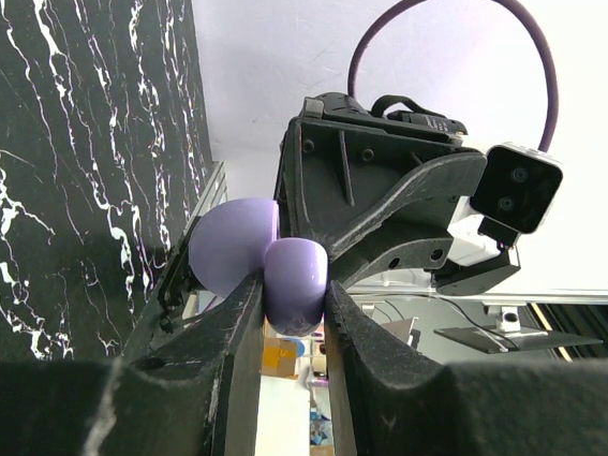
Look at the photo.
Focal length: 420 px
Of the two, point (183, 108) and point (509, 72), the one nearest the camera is point (183, 108).
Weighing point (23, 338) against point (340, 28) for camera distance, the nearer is point (23, 338).
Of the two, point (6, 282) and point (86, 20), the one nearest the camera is point (6, 282).
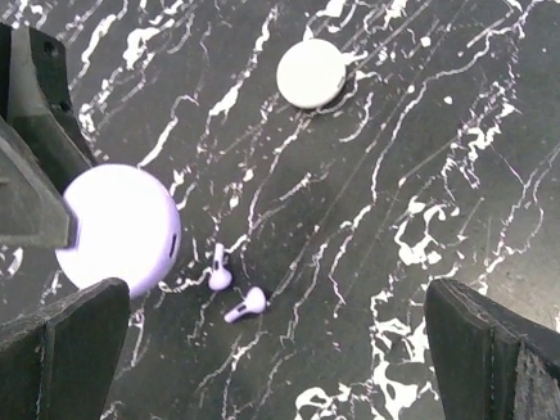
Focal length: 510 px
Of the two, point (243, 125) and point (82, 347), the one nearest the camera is point (82, 347).
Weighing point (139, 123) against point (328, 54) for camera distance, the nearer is point (328, 54).
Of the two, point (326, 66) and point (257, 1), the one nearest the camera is point (326, 66).
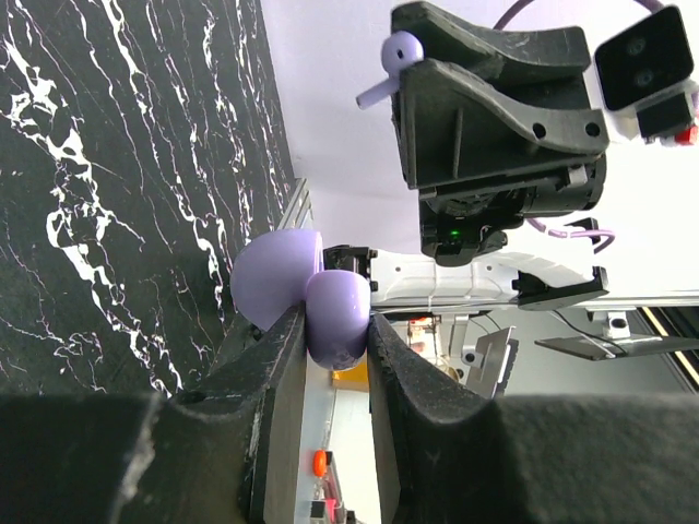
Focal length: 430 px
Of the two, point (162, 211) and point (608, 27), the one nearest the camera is point (162, 211).
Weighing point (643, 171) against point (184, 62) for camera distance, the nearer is point (184, 62).
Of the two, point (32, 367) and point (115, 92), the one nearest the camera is point (32, 367).
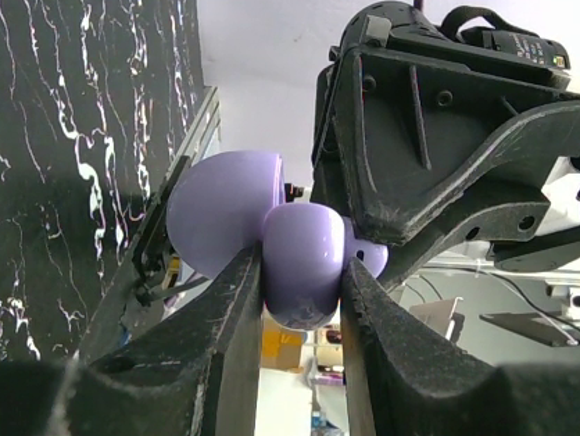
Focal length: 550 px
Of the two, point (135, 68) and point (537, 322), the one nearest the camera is point (135, 68).
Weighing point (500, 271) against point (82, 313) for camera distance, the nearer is point (82, 313).
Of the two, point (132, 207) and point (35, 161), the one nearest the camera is point (35, 161).
